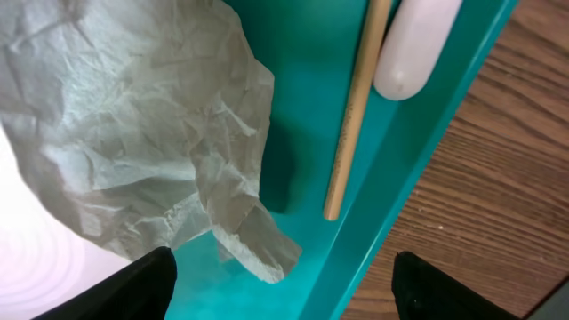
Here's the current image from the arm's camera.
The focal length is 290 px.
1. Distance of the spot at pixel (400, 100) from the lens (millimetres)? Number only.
124
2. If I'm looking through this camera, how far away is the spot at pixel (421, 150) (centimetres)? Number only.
11.9
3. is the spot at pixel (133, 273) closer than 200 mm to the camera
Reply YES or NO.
YES
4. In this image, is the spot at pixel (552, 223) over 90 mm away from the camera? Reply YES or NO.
YES
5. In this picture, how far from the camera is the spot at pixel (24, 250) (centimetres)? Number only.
14.4
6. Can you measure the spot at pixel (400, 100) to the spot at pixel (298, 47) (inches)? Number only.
2.0
